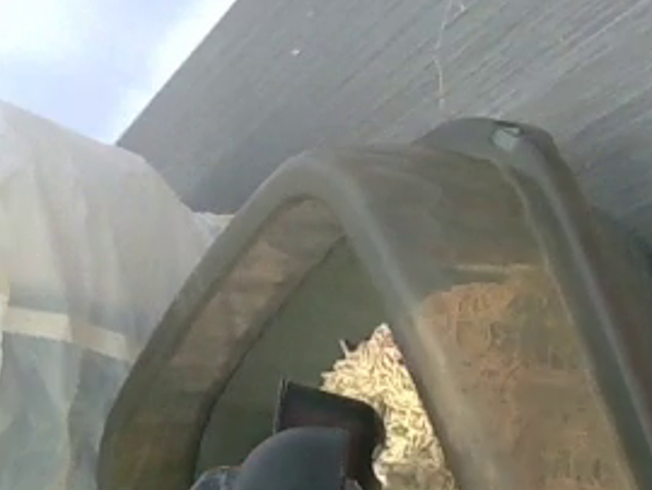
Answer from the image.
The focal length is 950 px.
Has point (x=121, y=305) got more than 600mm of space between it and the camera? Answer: no
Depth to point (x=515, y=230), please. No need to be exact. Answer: 26cm
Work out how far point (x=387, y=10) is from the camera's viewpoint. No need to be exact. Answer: 49cm
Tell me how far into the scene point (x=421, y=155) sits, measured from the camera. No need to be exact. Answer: 27cm
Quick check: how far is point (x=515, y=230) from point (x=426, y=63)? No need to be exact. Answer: 21cm
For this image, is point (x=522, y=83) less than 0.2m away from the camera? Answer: no
